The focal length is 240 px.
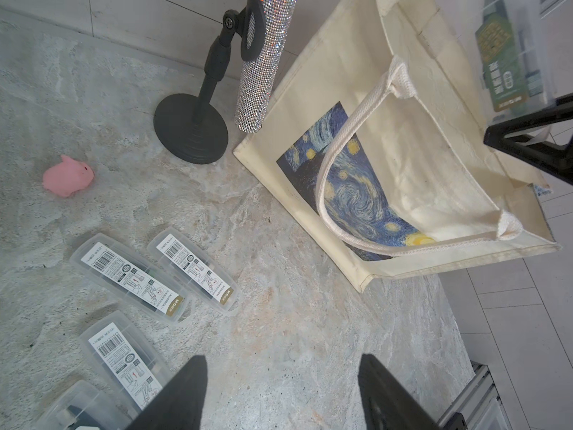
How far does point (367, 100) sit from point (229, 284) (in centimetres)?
25.9

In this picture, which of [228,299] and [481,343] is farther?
[481,343]

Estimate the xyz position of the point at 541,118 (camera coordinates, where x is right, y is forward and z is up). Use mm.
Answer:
(251, 242, 88)

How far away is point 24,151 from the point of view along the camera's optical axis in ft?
0.88

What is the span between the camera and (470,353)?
2.132ft

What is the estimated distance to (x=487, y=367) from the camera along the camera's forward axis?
2.042 feet

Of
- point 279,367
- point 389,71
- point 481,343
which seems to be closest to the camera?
point 389,71

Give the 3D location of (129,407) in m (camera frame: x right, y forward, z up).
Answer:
(-0.161, 0.236, -0.184)

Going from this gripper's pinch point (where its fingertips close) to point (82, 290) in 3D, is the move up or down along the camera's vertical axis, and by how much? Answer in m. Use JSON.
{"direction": "down", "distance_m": 0.021}

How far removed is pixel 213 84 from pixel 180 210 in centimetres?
16.3

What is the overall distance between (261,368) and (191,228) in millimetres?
205

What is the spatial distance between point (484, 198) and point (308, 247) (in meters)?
0.27

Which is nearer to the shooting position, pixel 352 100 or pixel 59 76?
pixel 352 100

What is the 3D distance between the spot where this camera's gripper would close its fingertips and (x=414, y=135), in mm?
220

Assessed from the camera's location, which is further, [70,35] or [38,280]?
[70,35]

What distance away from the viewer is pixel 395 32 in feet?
0.97

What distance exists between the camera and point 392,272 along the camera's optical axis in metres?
0.41

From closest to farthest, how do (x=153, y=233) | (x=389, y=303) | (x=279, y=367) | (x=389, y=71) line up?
(x=389, y=71) < (x=153, y=233) < (x=279, y=367) < (x=389, y=303)

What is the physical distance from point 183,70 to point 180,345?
1.340ft

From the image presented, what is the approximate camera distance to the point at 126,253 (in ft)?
0.90

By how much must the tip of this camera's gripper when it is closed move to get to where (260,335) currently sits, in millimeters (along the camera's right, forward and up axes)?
(-37, 245, -108)

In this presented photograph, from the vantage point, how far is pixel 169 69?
41.0 centimetres

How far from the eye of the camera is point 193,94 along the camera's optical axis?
1.372ft

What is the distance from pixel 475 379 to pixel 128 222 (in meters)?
0.81

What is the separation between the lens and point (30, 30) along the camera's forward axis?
1.029 feet

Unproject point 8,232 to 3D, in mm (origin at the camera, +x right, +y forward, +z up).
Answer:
(-279, 238, -16)

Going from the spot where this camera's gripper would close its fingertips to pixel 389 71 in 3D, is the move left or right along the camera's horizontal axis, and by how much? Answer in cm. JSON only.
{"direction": "right", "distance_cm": 8.5}
